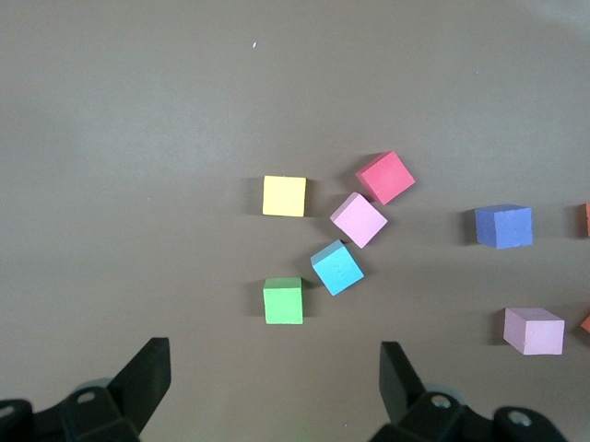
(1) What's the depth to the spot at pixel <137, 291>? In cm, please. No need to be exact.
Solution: 62 centimetres or so.
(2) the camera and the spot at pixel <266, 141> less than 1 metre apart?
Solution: yes
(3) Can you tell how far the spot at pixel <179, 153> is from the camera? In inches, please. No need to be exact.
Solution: Approximately 23 inches.
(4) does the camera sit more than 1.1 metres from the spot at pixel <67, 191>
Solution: no
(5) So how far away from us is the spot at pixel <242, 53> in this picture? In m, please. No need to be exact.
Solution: About 0.57 metres.
